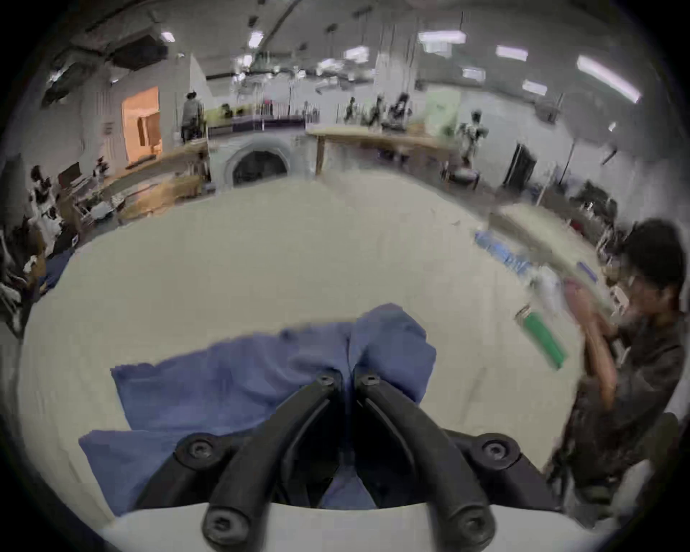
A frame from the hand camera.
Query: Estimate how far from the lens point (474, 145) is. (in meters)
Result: 2.813 m
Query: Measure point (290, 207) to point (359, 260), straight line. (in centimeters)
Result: 29.7 cm
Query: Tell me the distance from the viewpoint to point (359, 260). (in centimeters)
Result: 41.6 cm
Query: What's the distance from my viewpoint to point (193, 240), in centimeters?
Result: 42.5 cm
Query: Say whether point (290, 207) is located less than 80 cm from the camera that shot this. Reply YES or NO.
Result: YES
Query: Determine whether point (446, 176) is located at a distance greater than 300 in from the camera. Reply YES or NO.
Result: NO
